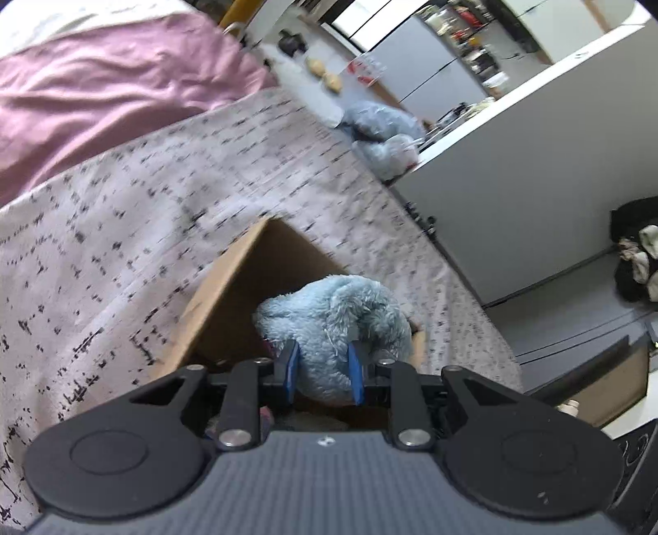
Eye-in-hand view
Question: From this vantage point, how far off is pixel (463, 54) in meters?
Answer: 1.82 meters.

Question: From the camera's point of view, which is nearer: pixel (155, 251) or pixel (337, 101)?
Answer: Pixel (155, 251).

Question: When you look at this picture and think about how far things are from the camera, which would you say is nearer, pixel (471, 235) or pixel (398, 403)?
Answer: Pixel (398, 403).

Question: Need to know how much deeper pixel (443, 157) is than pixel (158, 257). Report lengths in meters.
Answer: 1.03 meters.

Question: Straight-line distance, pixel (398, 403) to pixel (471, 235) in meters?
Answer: 1.54 meters.

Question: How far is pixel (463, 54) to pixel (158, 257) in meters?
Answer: 2.71 meters.

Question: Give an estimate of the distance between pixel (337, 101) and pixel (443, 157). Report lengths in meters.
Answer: 0.72 meters.

